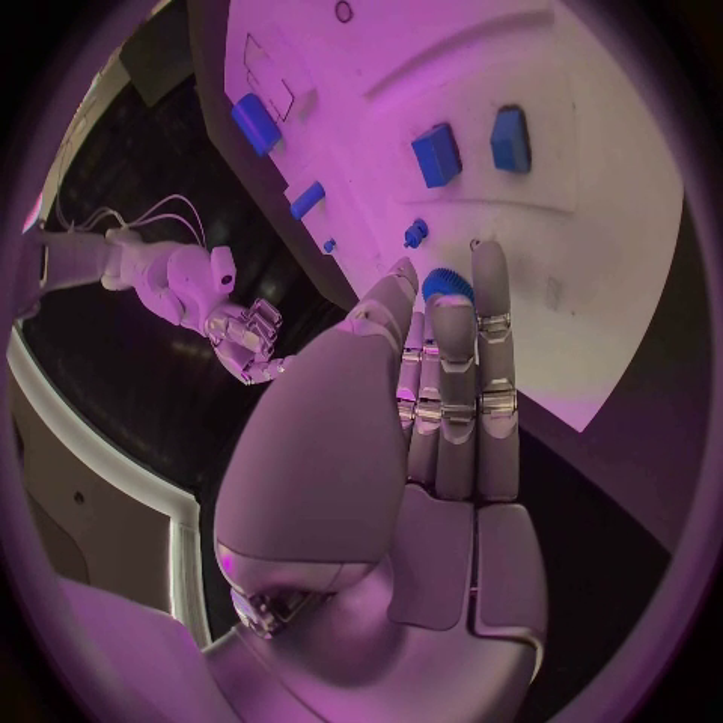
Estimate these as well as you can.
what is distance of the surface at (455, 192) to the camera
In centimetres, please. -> around 9.3 cm
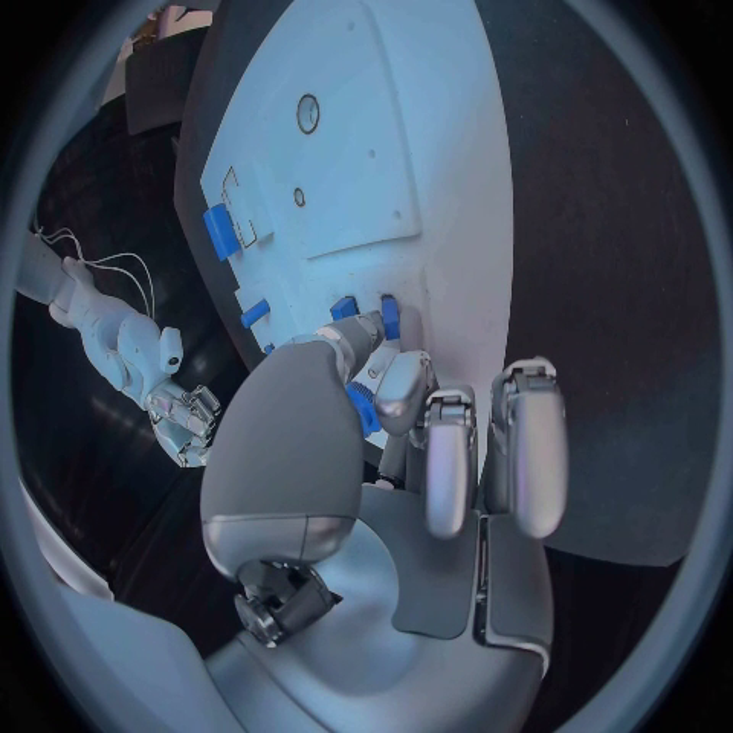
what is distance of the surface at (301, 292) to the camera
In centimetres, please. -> around 20.4 cm
